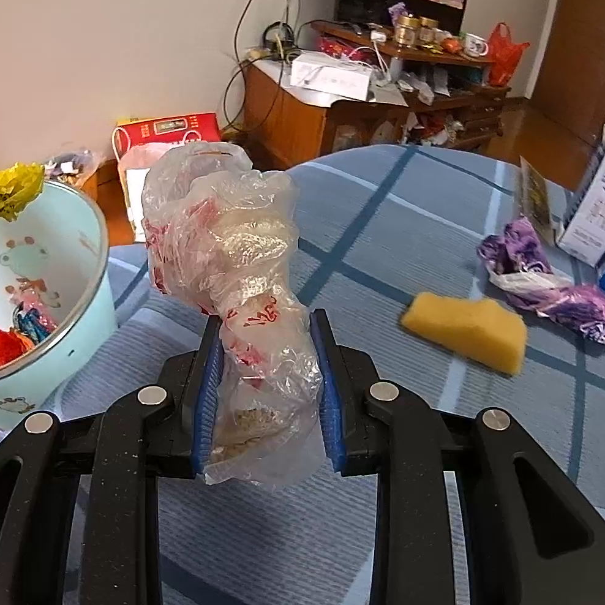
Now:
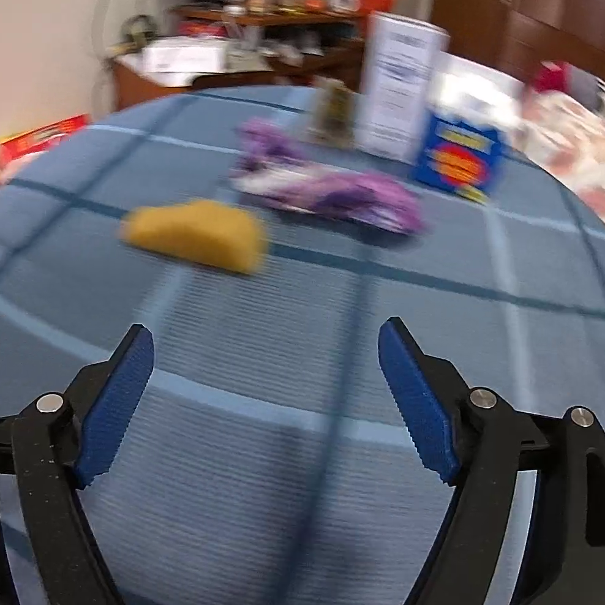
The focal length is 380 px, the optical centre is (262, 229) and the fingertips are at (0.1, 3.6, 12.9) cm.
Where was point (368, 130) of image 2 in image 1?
[572, 231]
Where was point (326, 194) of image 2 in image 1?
[567, 305]
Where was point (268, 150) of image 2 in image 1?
[524, 251]
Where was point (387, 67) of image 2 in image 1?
out of view
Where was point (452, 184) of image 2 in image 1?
out of view
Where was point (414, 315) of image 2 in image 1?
out of view
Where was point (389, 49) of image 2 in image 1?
out of view
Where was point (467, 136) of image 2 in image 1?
out of view
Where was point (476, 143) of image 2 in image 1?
out of view
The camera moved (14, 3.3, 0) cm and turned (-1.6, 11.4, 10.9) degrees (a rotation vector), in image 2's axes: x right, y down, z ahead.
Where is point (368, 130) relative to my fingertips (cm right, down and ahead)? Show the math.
Match in image 1: (572, 231)
Lens distortion: too large to triangulate
Estimated depth ≈ 33.3 cm
Right of the camera ≈ 9.9 cm
Down from the camera ≈ -9.2 cm
From the fingertips = (right, down, depth) - fingertips = (9.9, -9.2, 33.3) - (0.1, 3.6, 12.9) = (9.8, -12.8, 20.4) cm
Would closing now pinch that exact spot? no
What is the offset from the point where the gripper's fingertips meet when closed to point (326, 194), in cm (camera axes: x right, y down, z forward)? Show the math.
Match in image 1: (567, 305)
Lens distortion: too large to triangulate
Estimated depth ≈ 24.7 cm
Right of the camera = (x - centre x) · depth / focal length = (326 - 262) · 24.7 / 380 = 4.2 cm
Down from the camera = (y - centre y) · depth / focal length = (194 - 229) · 24.7 / 380 = -2.3 cm
From the fingertips = (right, down, depth) - fingertips = (4.2, -2.3, 24.7) - (0.1, 3.6, 12.9) = (4.1, -5.9, 11.8) cm
Would closing now pinch that exact spot? no
